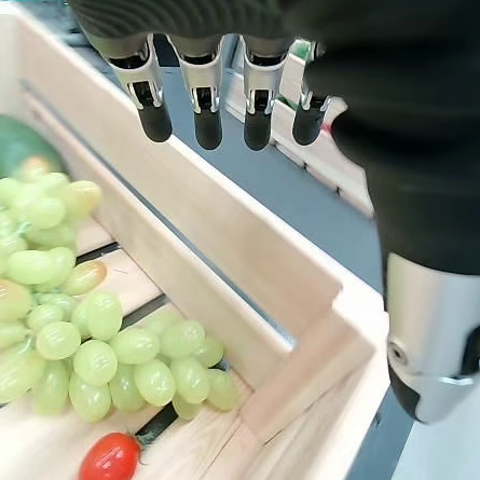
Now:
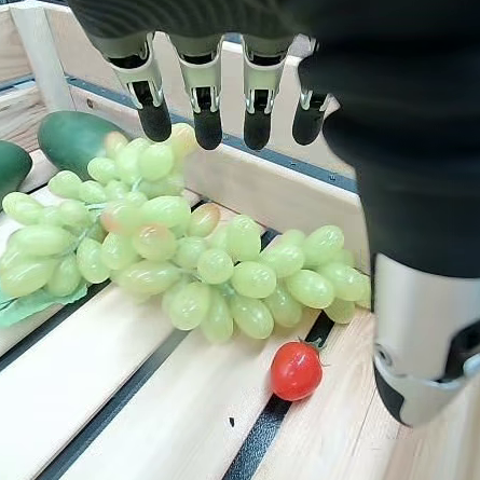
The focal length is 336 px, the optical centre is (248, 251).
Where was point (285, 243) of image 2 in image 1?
[149, 327]
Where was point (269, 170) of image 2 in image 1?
[163, 251]
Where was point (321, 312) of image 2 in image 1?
[171, 401]
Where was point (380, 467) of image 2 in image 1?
out of view
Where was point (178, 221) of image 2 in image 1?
[46, 279]
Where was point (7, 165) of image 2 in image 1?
out of view
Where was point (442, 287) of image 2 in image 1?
on the gripper
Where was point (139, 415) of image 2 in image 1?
out of view
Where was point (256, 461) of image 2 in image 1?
out of view
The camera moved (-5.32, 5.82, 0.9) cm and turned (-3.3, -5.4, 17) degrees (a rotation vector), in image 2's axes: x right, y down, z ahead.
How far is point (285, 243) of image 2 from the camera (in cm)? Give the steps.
Match in image 1: (149, 327)
Lens distortion: small
With the camera's turn undone = (149, 327) rotated by (3.3, 5.4, -17) degrees = (206, 326)
Parallax in y = 326 − 243 = 83 px
Pixels from centre = 326 − 251 = 75 px
Depth = (focal length × move down − pixels from centre × move ahead) ÷ parallax = (336 × 5.82 − 75 × 0.9) ÷ 83 = (1955.52 − 67.5) ÷ 83 = 1888.02 ÷ 83 = 22.7 cm
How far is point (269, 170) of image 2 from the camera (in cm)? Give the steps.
Match in image 1: (163, 251)
Lens distortion: small
With the camera's turn undone = (163, 251) rotated by (3.3, 5.4, -17) degrees = (196, 252)
Parallax in y = 252 − 170 = 82 px
Pixels from centre = 252 − 251 = 1 px
Depth = (focal length × move down − pixels from centre × move ahead) ÷ parallax = (336 × 5.82 − 1 × 0.9) ÷ 82 = (1955.52 − 0.9) ÷ 82 = 1954.62 ÷ 82 = 23.8 cm
